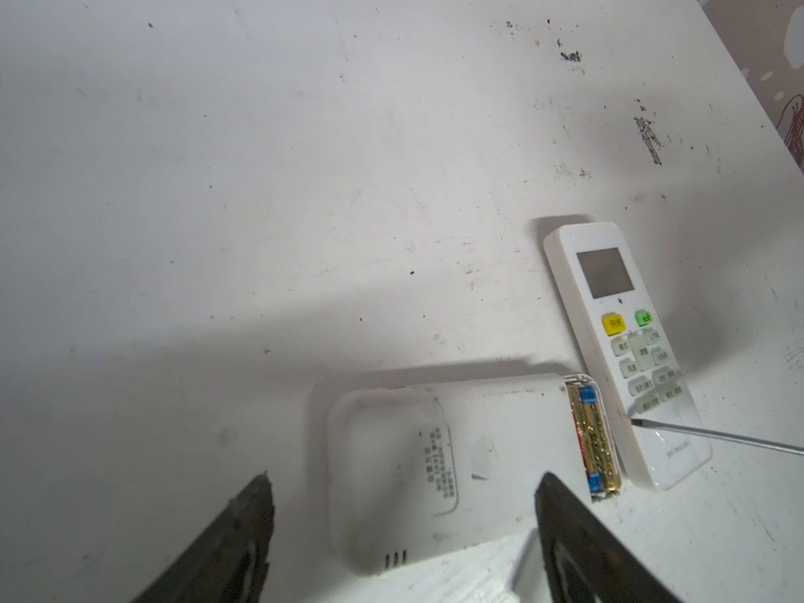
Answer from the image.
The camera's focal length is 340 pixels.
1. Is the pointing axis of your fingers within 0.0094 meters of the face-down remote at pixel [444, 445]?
No.
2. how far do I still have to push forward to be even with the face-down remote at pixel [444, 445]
Roughly 0.027 meters.
